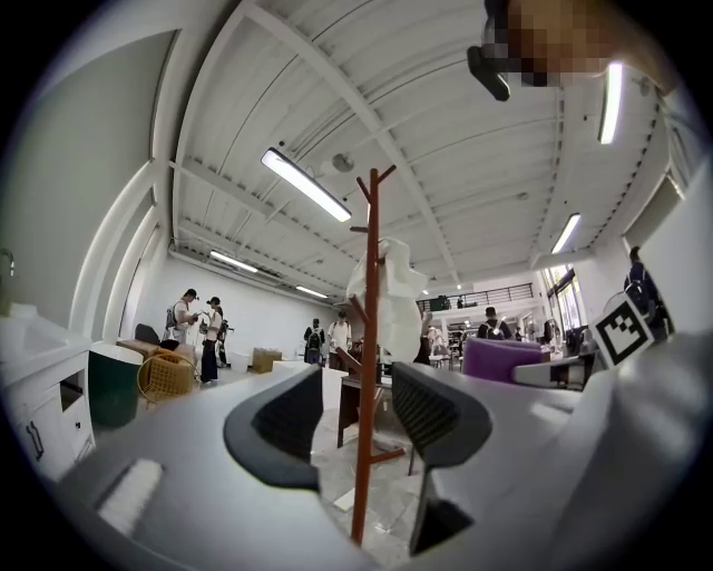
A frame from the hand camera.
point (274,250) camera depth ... 342.7 centimetres
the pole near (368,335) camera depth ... 36.9 centimetres
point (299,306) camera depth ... 542.3 centimetres
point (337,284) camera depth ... 520.3 centimetres
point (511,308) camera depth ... 412.4 centimetres
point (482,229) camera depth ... 234.4 centimetres
